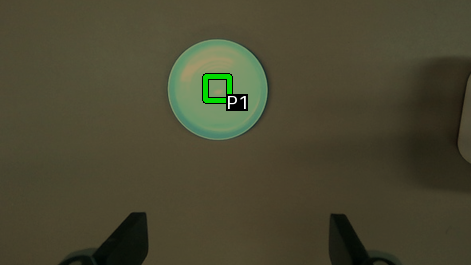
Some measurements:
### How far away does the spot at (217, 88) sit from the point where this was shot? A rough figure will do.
The camera sees the spot at (217, 88) at a depth of 0.58 meters.

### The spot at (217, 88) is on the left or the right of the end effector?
With respect to the fingers, the spot at (217, 88) is located on the left.

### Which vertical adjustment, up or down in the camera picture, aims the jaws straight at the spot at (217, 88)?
In my own camera frame, to point at the spot at (217, 88) I have to go up.

